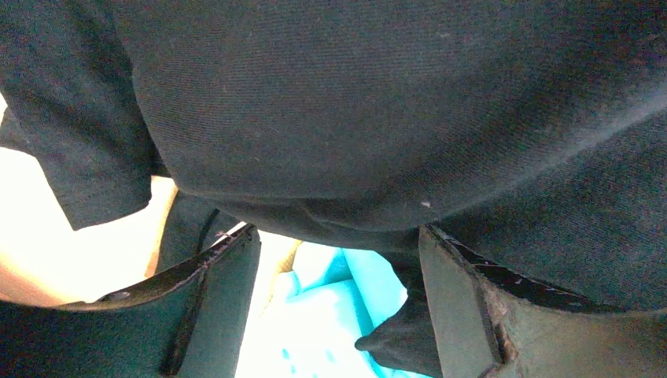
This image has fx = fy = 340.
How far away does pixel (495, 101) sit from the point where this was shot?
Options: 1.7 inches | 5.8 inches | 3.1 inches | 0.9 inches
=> 3.1 inches
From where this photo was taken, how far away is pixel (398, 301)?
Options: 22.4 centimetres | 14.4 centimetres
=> 22.4 centimetres
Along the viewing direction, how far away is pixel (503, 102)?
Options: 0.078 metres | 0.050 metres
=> 0.078 metres
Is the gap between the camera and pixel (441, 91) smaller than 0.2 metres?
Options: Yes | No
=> Yes
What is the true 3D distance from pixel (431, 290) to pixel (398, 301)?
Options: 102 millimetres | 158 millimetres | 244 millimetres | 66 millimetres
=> 102 millimetres
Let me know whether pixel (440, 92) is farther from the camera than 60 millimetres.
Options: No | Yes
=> Yes
